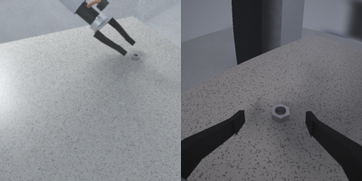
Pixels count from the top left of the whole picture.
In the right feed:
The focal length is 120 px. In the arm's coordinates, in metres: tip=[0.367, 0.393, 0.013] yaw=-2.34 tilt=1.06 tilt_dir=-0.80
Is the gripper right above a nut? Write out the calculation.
Nut: at (281, 109)
Going straight down, the gripper lands at: (274, 128)
Offset right in the picture ≈ 0.010 m
Offset up in the picture ≈ 0.032 m
Picture right, in the arm's axes = (cos(yaw), sin(yaw)) = (cos(-2.34), sin(-2.34)) = (-0.696, -0.718)
Picture up, in the arm's axes = (-sin(yaw), cos(yaw)) = (0.718, -0.696)
Move = offset right × picture right + offset up × picture up = 0.010 × (-0.696, -0.718) + 0.032 × (0.718, -0.696) = (0.016, -0.029) m
Goal = tip + move = (0.367, 0.393) + (0.016, -0.029) = (0.383, 0.364) m
Distance to move = √(0.016² + (-0.029)²) = 0.033 m
Lined up (within 0.02 m)? 0.033 ≥ 0.02, so no
